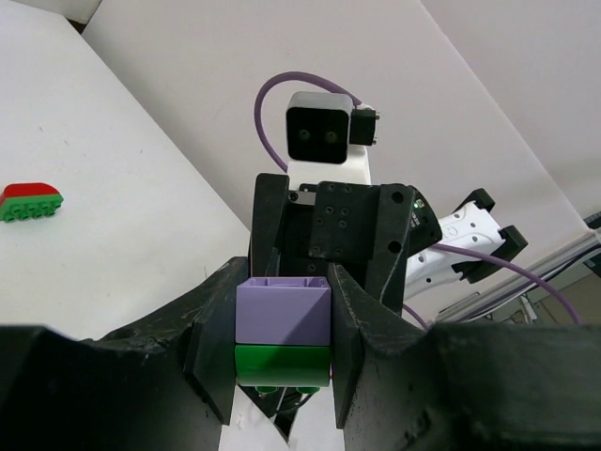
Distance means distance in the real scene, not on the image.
Straight-line distance, the spot at pixel (x=60, y=136) to the spot at pixel (x=149, y=238): 21 cm.
Along the camera's viewing axis, the spot at pixel (x=369, y=394) is 6 cm out.
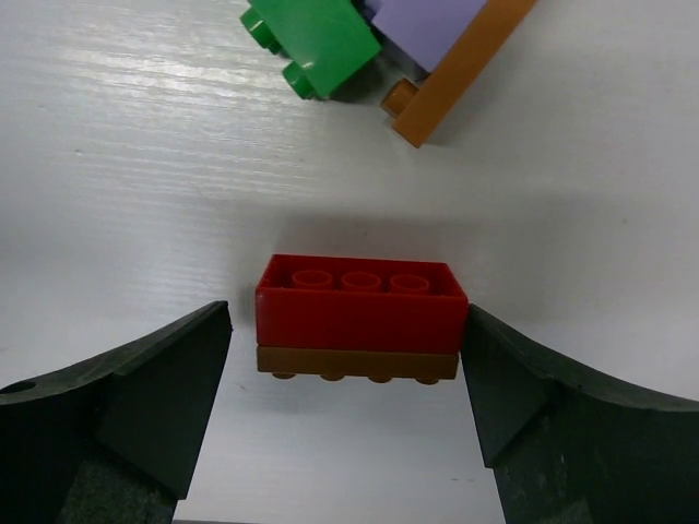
Straight-line distance, the spot at pixel (x=559, y=61) to the spot at pixel (x=348, y=191): 8 cm.
Along the camera's viewing axis, the spot at pixel (x=600, y=72) is 14 cm out.
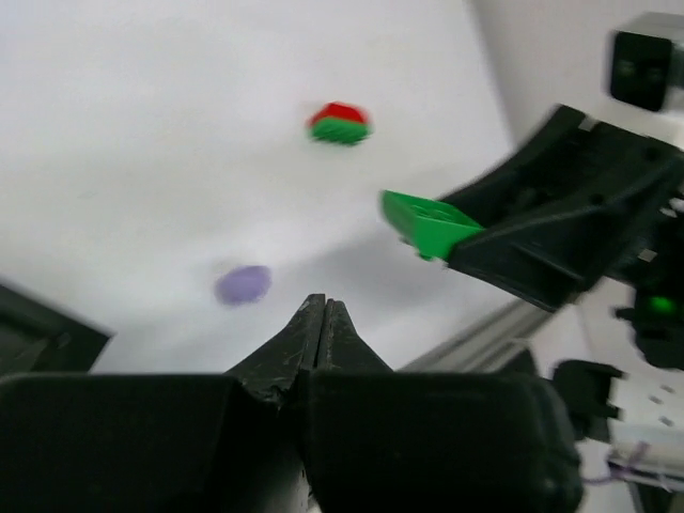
Straight-line distance, the spot at pixel (x=577, y=471) to the spot at pixel (x=370, y=352): 7 cm.
Along the camera's viewing axis, the spot at pixel (x=473, y=108) is 68 cm out.
